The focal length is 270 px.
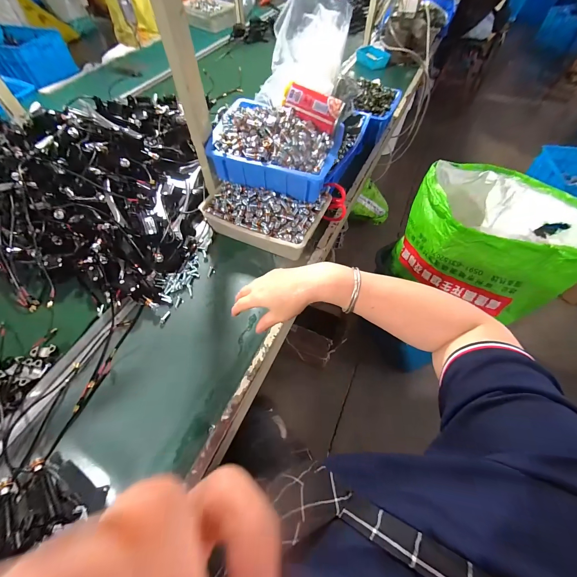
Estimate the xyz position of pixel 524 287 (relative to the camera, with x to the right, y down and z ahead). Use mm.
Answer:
(562, -2, 638)

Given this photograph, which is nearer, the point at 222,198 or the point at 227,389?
the point at 227,389

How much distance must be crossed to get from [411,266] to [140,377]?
72.6 centimetres

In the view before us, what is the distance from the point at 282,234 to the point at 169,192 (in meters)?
0.279

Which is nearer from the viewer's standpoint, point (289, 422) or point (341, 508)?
point (341, 508)

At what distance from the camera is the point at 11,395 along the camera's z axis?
42.7 cm

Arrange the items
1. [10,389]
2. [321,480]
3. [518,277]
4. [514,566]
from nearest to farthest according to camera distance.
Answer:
[514,566]
[321,480]
[10,389]
[518,277]

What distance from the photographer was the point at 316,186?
1.745 feet

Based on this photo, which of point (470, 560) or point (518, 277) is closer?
point (470, 560)

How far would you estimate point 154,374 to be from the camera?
45.6 cm

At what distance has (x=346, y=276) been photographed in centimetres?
32.1

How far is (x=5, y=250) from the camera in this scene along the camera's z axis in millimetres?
543

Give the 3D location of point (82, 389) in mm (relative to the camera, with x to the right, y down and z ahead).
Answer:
(-342, 168, 445)

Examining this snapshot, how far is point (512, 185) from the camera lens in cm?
76.0

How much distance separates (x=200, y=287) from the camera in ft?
1.821

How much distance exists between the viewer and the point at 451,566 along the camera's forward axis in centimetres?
17.4

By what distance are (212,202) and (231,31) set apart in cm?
135.5

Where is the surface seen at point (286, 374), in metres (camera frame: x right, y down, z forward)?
(-0.008, 0.383, 1.193)

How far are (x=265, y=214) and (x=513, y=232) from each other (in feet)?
2.387

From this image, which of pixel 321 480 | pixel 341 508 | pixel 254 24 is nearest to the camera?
pixel 341 508

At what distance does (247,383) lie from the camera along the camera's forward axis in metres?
0.450

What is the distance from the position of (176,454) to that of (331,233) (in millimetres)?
517

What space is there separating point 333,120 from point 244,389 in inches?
20.28
